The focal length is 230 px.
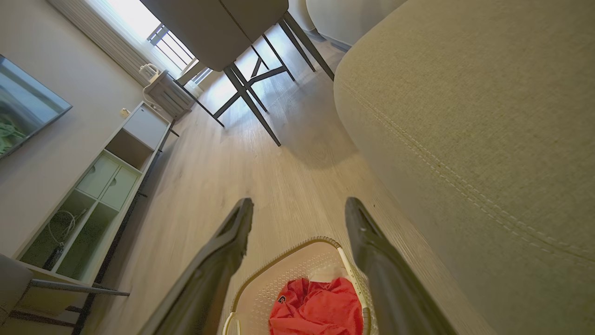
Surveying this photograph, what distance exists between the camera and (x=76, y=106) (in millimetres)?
2188

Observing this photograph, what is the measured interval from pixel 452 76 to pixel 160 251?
58.42 inches

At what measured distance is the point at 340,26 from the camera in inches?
40.70

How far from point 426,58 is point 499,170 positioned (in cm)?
16.7

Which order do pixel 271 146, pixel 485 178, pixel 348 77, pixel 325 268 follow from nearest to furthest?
pixel 485 178 < pixel 348 77 < pixel 325 268 < pixel 271 146

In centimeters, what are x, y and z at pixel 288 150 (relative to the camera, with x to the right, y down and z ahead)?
(-3.7, -7.3, 106.4)

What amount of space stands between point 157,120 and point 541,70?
2914 mm

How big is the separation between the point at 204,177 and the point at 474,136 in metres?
1.507

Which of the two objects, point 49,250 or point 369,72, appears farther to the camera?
point 49,250

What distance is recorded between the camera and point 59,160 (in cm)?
177.5

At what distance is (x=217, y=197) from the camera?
1206 millimetres

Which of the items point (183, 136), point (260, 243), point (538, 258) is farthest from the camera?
point (183, 136)

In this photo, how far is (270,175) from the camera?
1026 mm

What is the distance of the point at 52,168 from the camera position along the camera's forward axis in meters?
1.702

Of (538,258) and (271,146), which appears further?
(271,146)

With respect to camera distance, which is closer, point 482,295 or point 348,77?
point 482,295

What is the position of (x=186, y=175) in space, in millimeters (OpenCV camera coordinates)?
(-845, 73, 1755)

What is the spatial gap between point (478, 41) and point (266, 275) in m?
0.536

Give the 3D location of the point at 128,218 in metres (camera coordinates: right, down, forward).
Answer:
(-1.475, 0.470, 1.994)

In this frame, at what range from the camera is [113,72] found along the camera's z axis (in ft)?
9.602

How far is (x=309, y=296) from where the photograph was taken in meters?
0.503

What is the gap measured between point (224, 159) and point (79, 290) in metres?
0.986

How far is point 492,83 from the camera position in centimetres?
19.9
